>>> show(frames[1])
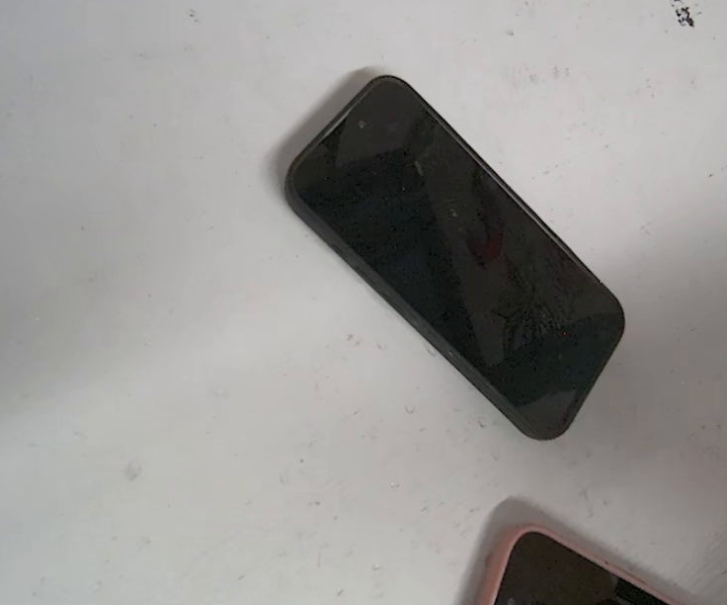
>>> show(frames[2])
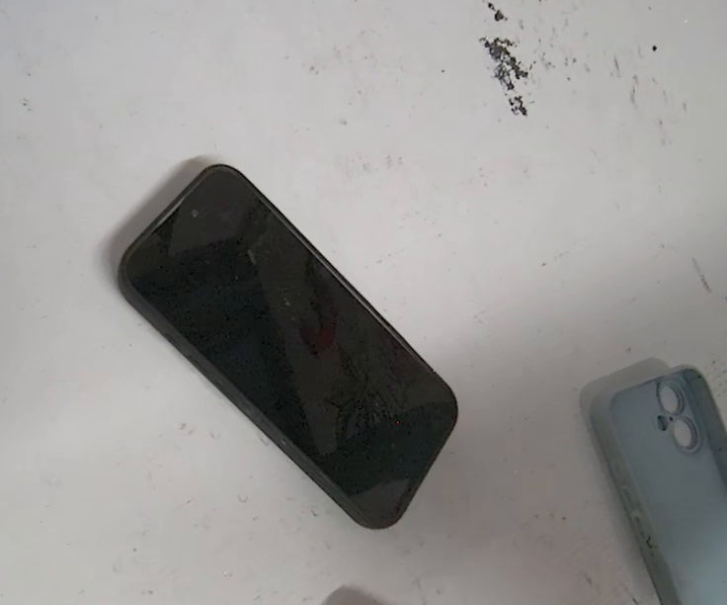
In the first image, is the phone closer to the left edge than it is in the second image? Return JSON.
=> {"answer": "no"}
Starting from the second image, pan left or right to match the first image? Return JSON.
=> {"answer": "left"}
